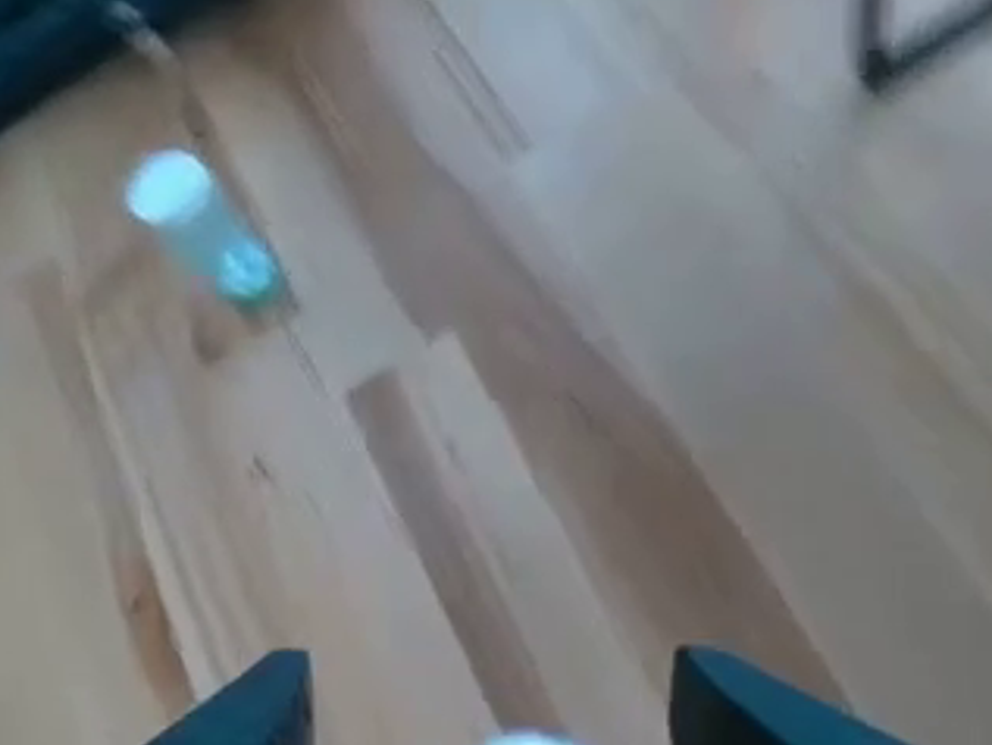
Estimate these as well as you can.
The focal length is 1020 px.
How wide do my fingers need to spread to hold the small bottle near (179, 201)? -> Maybe 2.7 cm.
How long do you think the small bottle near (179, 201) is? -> My estimate is 6.8 cm.
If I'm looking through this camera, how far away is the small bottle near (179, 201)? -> The small bottle near (179, 201) sits about 32.9 cm away.
